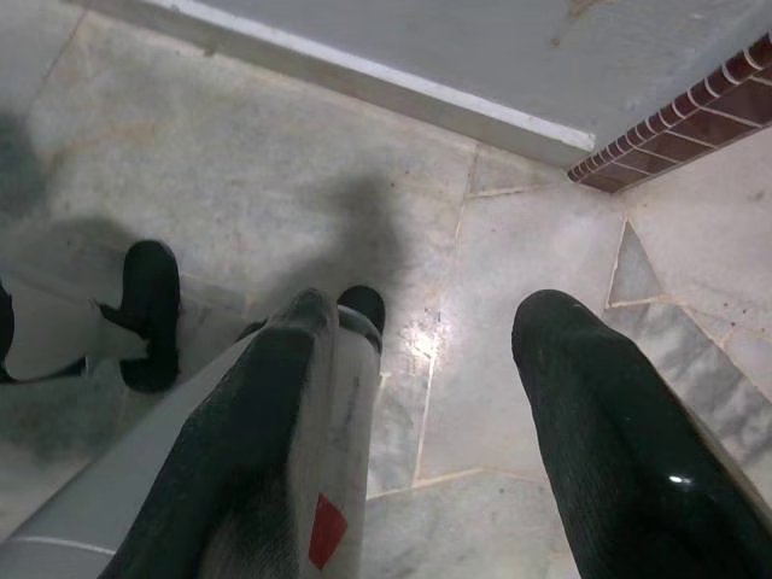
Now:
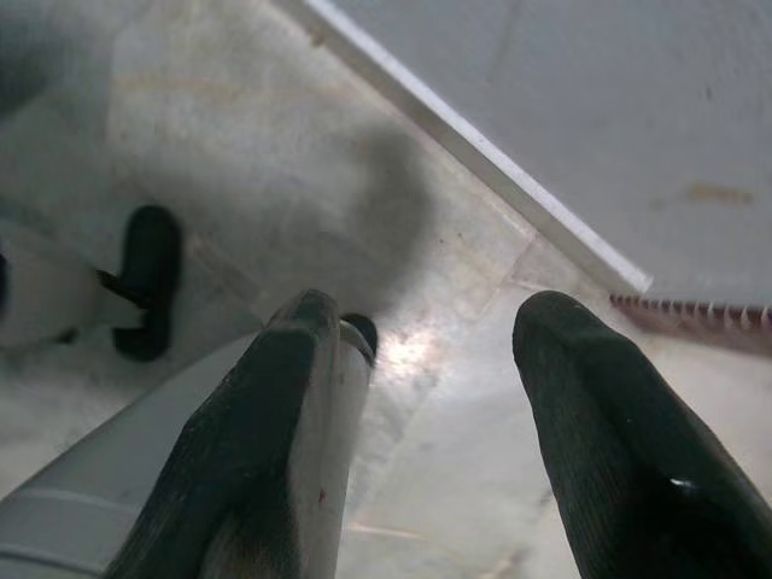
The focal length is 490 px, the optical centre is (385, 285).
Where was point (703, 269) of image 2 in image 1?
[624, 89]
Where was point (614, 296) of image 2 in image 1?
[571, 170]
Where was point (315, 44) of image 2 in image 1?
[208, 54]
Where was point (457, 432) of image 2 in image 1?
[478, 356]
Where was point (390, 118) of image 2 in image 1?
[302, 94]
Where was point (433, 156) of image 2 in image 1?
[355, 111]
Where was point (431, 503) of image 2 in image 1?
[481, 433]
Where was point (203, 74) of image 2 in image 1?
[118, 121]
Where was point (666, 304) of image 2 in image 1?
[613, 147]
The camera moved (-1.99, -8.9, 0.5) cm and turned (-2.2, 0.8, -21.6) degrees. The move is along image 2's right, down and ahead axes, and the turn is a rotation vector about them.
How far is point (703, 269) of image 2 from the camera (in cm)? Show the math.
Match in image 1: (624, 89)
Lens distortion: small
Corrected for the turn = (624, 89) rotated by (2.2, -0.8, 21.6) degrees = (678, 171)
Disparity in y = 171 - 269 = -98 px
Pixels from centre = 171 - 285 = -114 px
Depth = (focal length * move down - pixels from centre * move ahead) / disparity = (490 * (-8.9) - (-114) * 0.5) / (-98) = (-4361 - (-57)) / (-98) = -4304 / (-98) = 43.9 cm
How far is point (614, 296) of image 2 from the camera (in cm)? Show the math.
Match in image 1: (571, 170)
Lens distortion: small
Corrected for the turn = (571, 170) rotated by (2.2, -0.8, 21.6) degrees = (597, 227)
Disparity in y = 227 - 296 = -69 px
Pixels from centre = 227 - 285 = -58 px
Depth = (focal length * move down - pixels from centre * move ahead) / disparity = (490 * (-8.9) - (-58) * 0.5) / (-69) = (-4361 - (-29)) / (-69) = -4332 / (-69) = 62.8 cm
